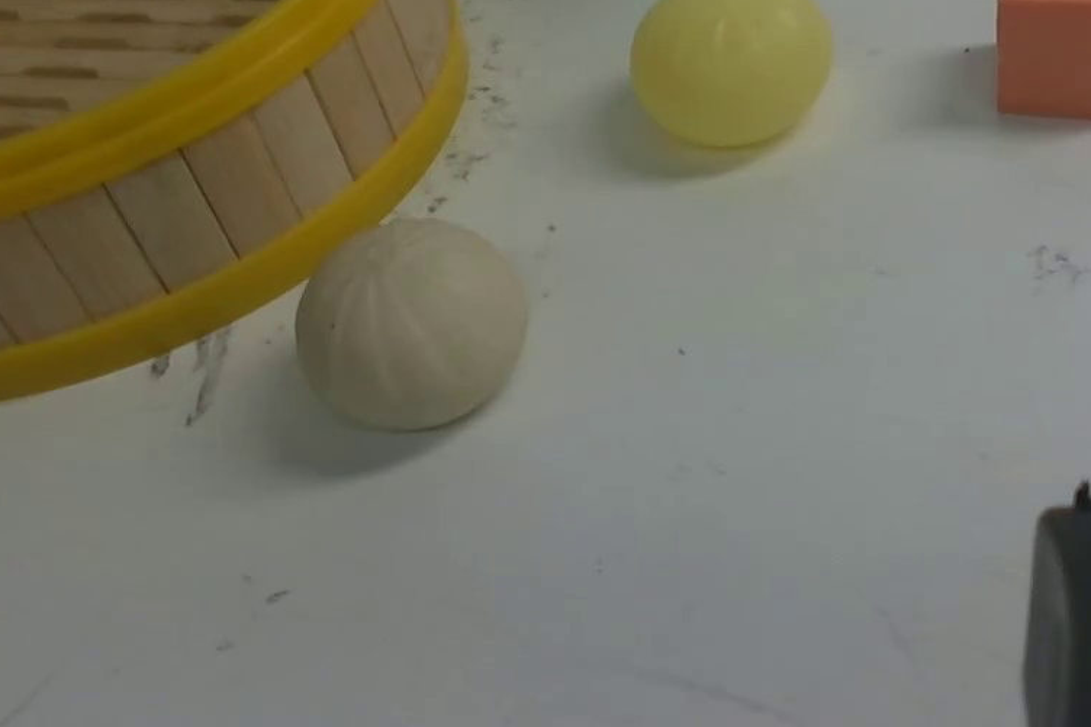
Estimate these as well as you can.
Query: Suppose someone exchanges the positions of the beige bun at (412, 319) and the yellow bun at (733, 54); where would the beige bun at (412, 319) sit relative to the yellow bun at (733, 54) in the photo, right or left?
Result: right
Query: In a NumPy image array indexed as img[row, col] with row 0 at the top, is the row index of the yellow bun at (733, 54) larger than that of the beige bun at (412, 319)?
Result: no
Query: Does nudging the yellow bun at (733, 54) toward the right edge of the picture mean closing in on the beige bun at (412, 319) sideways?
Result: no
